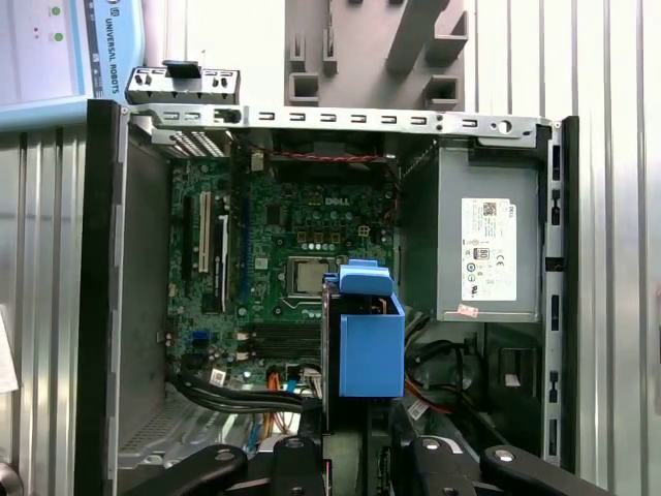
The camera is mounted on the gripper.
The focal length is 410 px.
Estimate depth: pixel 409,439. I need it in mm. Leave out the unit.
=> 115
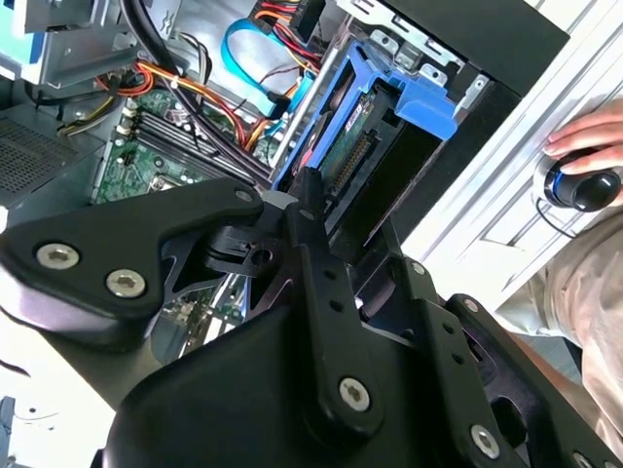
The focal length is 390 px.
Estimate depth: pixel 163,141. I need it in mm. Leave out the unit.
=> 393
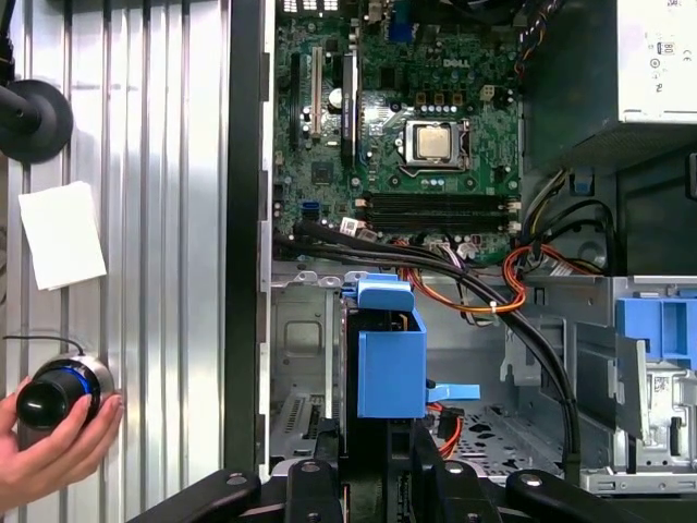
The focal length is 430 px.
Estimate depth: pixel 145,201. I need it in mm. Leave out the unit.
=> 433
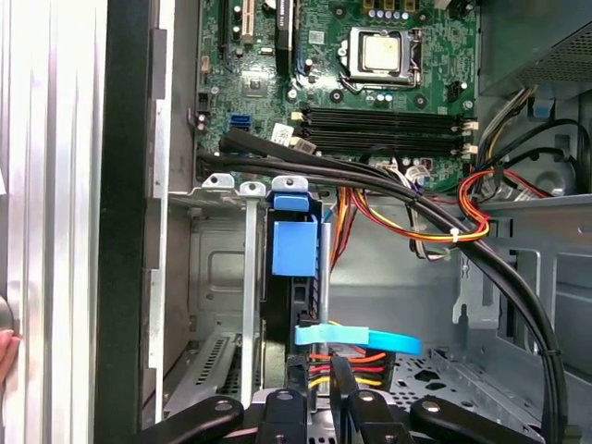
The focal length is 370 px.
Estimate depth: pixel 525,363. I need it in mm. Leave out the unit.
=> 253
